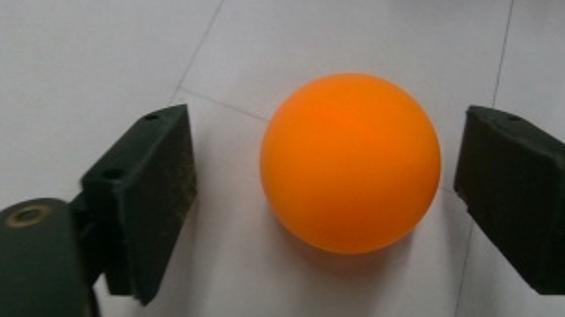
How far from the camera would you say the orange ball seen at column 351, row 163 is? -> The distance from the camera to the orange ball seen at column 351, row 163 comes out to 74 mm.
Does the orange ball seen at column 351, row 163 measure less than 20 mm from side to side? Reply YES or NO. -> NO
